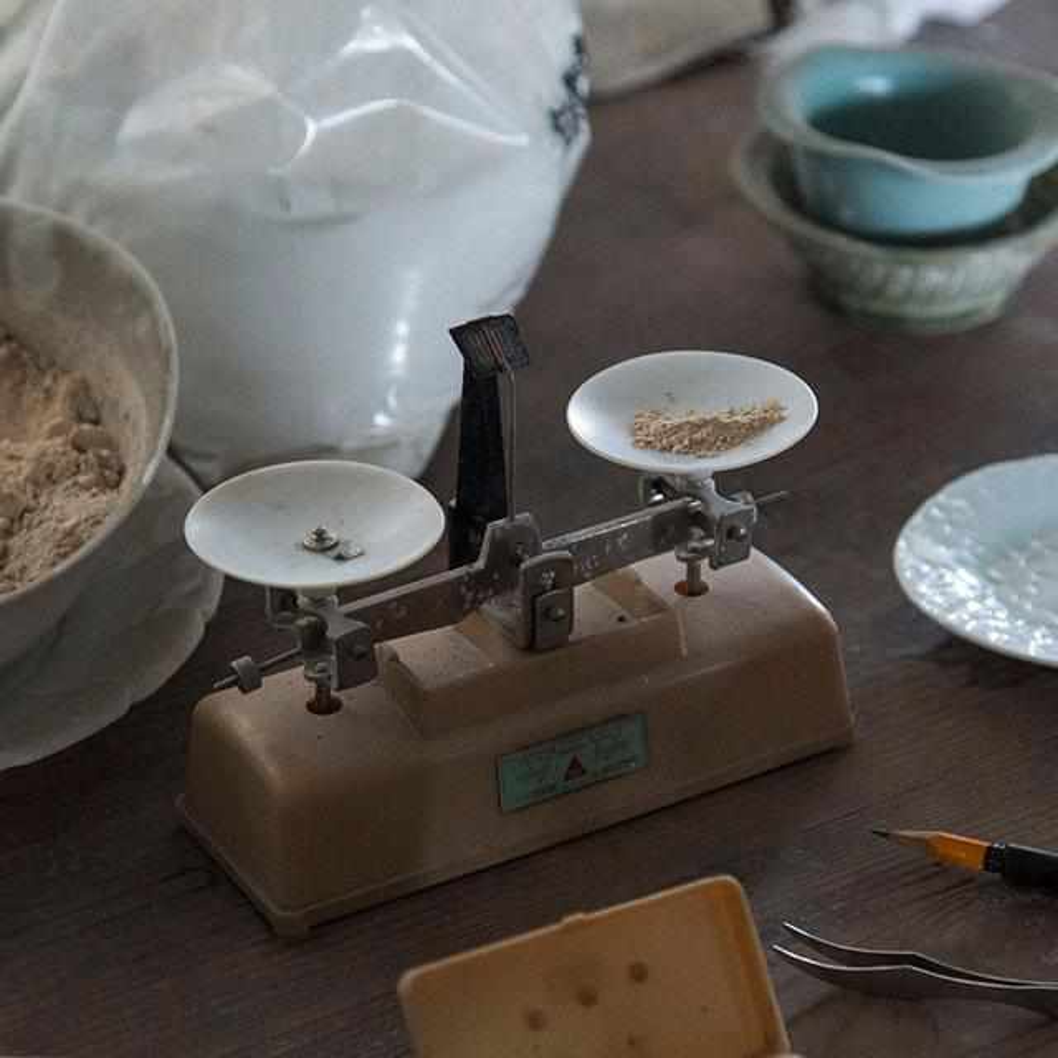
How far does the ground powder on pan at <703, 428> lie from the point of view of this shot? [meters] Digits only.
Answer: 0.850
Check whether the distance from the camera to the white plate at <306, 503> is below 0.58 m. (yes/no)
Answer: no
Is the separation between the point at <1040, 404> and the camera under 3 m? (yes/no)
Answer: yes
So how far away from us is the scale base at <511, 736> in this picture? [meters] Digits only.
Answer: 0.848
